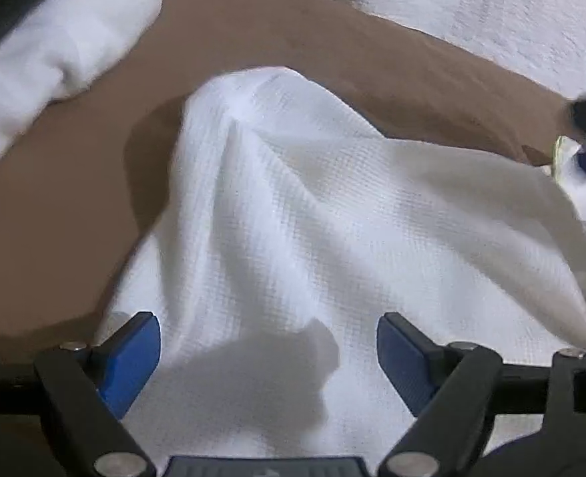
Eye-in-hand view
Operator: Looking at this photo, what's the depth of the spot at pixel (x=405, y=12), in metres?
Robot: Around 0.585 metres.
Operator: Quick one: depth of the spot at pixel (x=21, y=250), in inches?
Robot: Around 7.6 inches.
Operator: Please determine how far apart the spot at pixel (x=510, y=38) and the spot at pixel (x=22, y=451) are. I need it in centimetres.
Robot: Around 71.6 centimetres.
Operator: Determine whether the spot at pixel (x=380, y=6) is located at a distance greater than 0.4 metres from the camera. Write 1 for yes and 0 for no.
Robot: 1
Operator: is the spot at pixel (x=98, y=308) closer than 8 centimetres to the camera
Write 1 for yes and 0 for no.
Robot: 0
